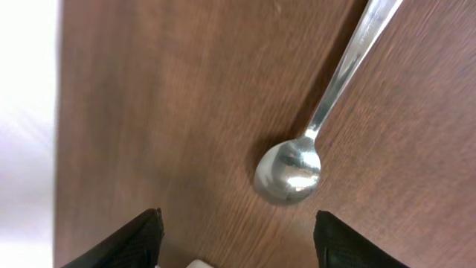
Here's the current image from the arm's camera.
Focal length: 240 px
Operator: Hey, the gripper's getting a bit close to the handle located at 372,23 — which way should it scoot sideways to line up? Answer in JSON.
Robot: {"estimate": "right"}
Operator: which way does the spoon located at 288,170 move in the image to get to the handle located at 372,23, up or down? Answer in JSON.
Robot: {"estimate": "up"}
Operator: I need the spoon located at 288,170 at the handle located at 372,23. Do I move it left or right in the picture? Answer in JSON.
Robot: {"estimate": "right"}
